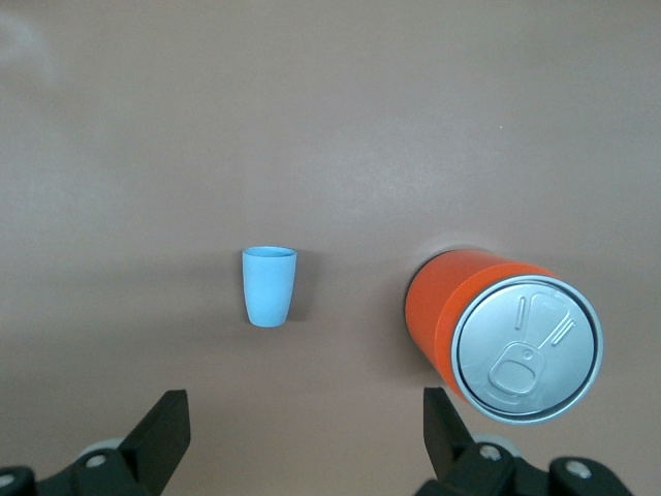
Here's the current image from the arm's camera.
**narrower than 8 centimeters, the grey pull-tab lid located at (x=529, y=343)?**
No.

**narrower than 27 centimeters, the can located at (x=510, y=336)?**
Yes.

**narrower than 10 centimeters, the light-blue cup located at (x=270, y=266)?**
Yes.

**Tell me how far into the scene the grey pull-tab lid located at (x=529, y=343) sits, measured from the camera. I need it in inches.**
16.8

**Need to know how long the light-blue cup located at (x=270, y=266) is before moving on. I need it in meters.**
0.121

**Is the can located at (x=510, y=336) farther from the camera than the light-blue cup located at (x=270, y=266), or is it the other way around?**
light-blue cup

